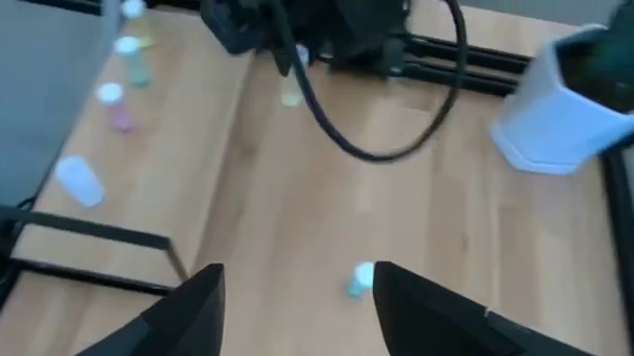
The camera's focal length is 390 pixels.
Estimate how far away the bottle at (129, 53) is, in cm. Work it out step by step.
True size ≈ 6.6 cm
Edge pixels: (123, 36), (140, 85)
Size in the image = √((140 - 123)² + (85 - 36)²) = 52 px
Distance = focal length × true size / size in the image = 390 × 6.6 / 52 = 49.5 cm
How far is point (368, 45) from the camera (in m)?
0.294
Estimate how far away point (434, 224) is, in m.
0.505
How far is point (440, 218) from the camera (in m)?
0.509
